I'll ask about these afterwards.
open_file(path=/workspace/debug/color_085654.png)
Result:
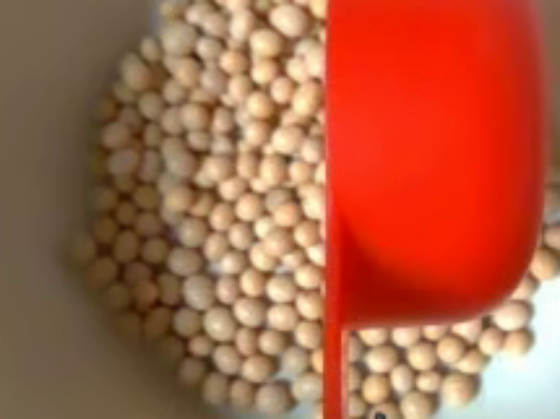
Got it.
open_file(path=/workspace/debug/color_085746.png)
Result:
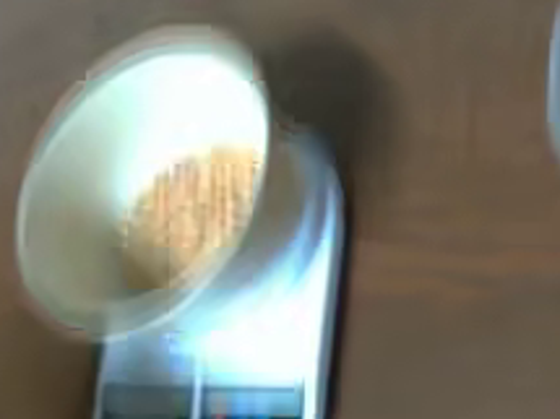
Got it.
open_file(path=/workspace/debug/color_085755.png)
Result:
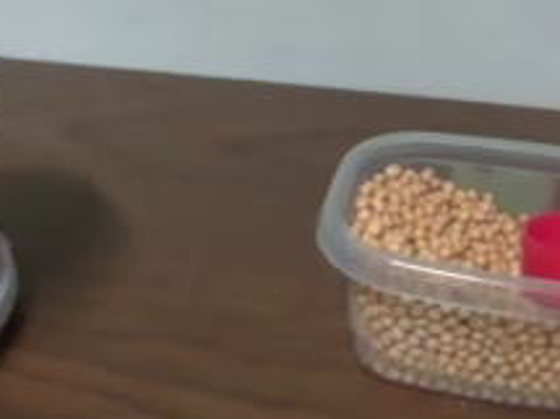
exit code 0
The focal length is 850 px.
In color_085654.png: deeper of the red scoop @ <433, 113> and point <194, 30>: point <194, 30>
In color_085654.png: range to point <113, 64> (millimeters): 198
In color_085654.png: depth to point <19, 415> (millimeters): 165
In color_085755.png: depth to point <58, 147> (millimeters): 537
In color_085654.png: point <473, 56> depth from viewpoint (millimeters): 104
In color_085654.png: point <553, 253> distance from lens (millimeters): 190
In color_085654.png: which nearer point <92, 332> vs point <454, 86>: point <454, 86>
